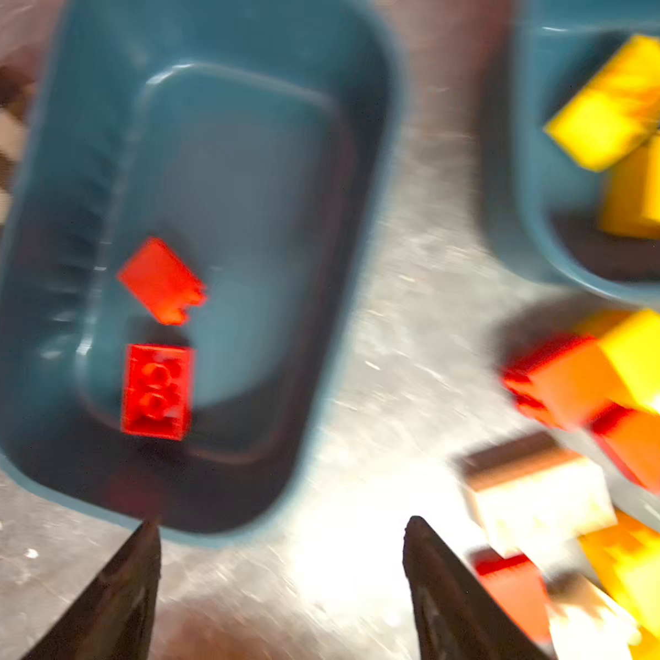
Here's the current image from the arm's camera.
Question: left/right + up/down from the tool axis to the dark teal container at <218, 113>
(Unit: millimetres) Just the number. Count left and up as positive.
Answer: (36, 95)

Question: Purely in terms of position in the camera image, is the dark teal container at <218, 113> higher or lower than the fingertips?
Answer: higher

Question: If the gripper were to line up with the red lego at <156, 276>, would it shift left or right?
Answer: left

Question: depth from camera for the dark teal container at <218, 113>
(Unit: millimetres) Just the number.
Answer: 225

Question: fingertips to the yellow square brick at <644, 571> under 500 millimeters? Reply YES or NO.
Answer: YES

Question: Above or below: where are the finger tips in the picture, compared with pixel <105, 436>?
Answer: below

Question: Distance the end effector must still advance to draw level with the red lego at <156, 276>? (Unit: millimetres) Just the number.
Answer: 145

